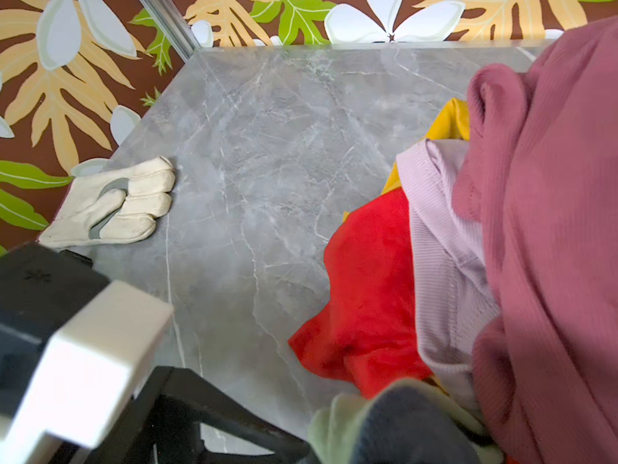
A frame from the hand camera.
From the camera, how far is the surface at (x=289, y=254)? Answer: Approximately 39.6 cm.
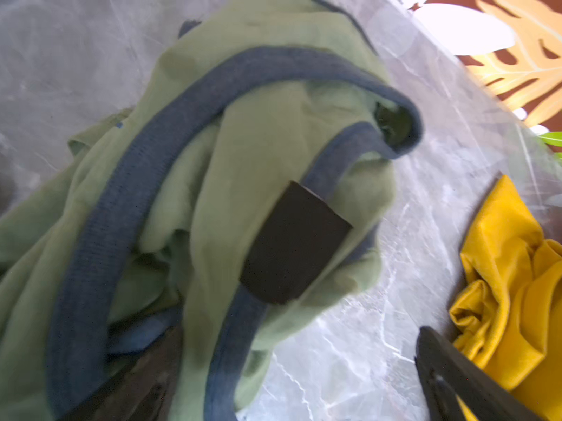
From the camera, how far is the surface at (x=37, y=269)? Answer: Approximately 8.8 cm.
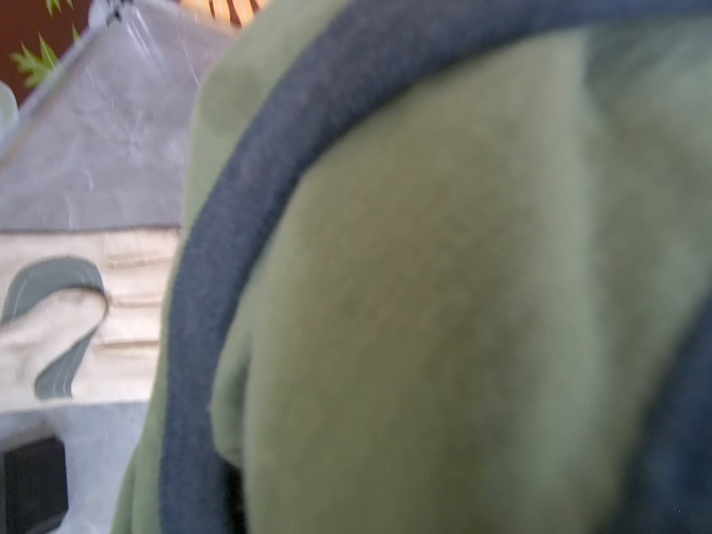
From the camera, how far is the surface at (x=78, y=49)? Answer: Approximately 40.0 cm.
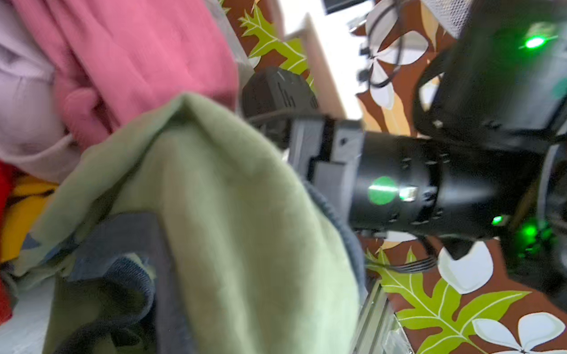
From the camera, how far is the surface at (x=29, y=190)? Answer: Approximately 14.8 cm.
